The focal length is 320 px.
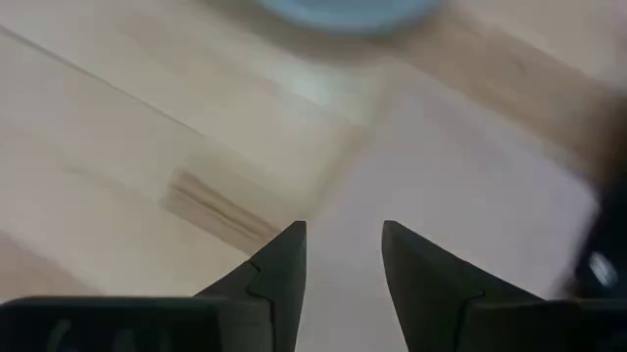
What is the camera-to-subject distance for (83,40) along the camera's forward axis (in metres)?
0.168

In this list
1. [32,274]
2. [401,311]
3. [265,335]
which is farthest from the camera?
[32,274]

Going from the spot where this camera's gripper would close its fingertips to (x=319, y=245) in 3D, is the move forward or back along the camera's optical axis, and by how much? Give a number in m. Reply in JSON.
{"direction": "forward", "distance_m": 0.055}

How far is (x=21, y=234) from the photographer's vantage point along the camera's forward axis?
161 mm

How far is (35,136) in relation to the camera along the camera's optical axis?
0.538 ft

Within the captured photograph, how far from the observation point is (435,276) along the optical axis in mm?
69

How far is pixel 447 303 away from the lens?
2.54 inches

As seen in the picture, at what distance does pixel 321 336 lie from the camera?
0.162 m

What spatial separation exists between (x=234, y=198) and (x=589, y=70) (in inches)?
8.03

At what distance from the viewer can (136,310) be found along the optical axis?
35 millimetres

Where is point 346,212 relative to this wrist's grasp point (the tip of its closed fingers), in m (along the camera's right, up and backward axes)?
(0.006, 0.000, -0.057)

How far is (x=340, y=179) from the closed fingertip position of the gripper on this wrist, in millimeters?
61

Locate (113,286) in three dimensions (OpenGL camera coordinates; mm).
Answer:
(-103, -55, -161)

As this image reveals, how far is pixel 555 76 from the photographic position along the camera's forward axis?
0.173 metres

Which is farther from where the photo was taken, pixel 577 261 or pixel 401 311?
pixel 577 261

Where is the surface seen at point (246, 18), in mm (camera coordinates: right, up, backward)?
(-37, 86, -171)

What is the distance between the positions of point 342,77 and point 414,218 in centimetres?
8.4

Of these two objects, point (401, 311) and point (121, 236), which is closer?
point (401, 311)

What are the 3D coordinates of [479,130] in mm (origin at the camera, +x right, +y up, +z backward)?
(87, 25, -168)

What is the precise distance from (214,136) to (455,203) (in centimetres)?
13.1

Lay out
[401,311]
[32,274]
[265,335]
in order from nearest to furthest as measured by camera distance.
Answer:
[265,335] < [401,311] < [32,274]

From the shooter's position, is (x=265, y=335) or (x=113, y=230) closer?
(x=265, y=335)

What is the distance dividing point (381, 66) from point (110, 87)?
0.144 metres

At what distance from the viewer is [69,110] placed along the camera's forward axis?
165 millimetres

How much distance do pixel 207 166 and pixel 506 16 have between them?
7.13 inches

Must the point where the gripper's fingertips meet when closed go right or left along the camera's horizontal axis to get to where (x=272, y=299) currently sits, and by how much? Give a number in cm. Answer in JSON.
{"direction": "left", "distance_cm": 1.8}

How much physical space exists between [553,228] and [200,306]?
0.192m
